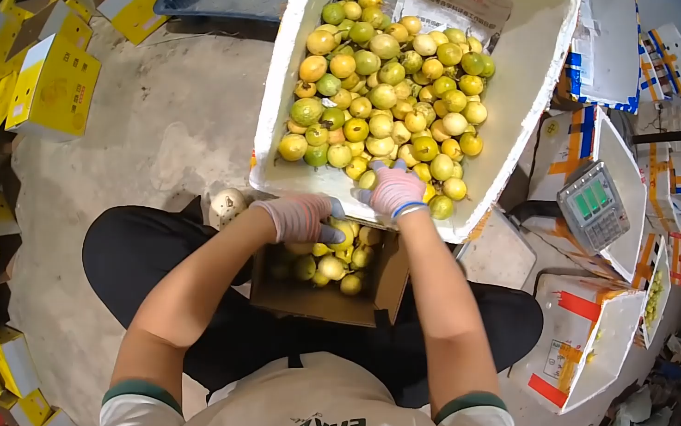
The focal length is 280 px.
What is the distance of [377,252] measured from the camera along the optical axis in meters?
0.67

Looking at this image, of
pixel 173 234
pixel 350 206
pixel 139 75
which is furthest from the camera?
pixel 139 75

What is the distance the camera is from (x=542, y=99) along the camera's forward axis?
0.37m

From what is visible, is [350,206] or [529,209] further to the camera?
[529,209]

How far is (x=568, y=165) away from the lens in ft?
2.14

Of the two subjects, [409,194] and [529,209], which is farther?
[529,209]

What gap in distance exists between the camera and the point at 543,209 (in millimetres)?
686

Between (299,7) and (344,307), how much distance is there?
533 mm

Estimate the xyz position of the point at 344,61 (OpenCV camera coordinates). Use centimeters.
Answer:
(0.7, -27.0, 45.4)

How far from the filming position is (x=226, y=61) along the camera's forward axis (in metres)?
0.68

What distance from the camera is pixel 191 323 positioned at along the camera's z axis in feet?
0.91

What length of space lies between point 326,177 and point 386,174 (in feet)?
0.42

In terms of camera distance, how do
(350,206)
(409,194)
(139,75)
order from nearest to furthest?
1. (409,194)
2. (350,206)
3. (139,75)

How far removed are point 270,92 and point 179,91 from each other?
47.3 cm

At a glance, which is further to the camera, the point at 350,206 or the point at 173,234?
the point at 350,206

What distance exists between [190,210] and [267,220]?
0.939 ft

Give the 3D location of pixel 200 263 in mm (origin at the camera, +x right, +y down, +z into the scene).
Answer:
(-159, 55, 289)

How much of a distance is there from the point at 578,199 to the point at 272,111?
0.67 m

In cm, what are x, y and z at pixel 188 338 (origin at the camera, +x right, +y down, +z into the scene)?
(-18.1, 14.6, 27.6)

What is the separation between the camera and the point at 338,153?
52.9 cm

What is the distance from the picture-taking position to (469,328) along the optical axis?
303 millimetres

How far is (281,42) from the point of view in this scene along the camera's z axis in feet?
1.16

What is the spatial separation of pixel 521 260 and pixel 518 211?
0.15 m
